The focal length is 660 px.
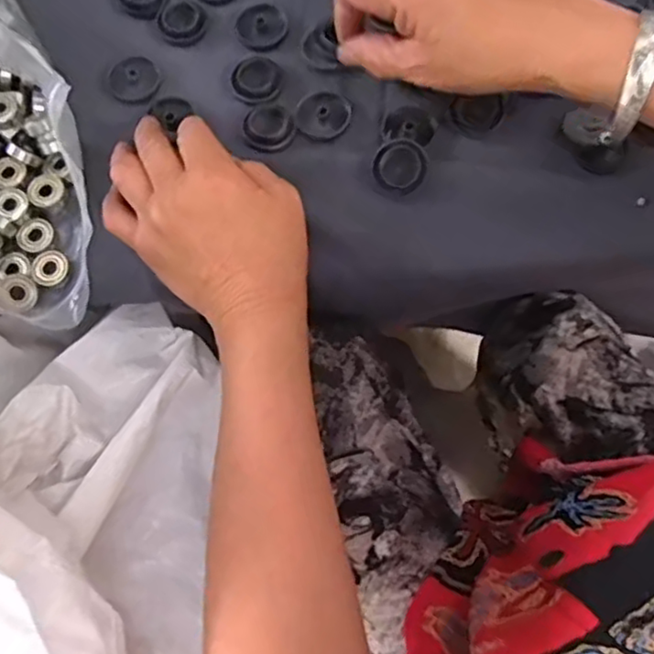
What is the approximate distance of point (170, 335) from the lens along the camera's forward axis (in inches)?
16.08

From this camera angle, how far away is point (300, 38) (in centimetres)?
43.5

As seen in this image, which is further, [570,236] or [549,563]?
[570,236]

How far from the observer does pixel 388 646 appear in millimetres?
394

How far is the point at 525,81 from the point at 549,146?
0.064 metres

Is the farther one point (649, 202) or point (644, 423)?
point (644, 423)

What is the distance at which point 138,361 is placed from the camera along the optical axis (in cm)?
39.5

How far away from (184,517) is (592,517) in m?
0.240

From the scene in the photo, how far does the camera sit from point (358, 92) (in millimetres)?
418

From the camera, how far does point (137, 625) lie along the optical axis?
35.0cm

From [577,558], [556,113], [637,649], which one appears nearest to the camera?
[637,649]

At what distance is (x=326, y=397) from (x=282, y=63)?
21.6cm

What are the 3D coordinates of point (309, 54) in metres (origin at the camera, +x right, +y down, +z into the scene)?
(-0.012, -0.174, 0.430)

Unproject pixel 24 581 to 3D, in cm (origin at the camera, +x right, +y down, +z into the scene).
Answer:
(-12.7, 10.7, 26.6)

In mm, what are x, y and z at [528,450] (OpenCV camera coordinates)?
(150, 92, 486)

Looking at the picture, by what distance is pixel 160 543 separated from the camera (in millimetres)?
365

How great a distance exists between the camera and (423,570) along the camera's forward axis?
15.58 inches

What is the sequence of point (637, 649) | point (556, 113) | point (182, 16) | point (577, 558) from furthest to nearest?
point (182, 16) > point (556, 113) > point (577, 558) > point (637, 649)

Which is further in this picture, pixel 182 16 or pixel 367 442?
pixel 182 16

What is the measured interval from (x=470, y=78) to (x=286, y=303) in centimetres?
15.1

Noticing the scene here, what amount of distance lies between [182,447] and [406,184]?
207mm

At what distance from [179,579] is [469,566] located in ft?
0.590

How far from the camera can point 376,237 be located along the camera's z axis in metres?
0.384
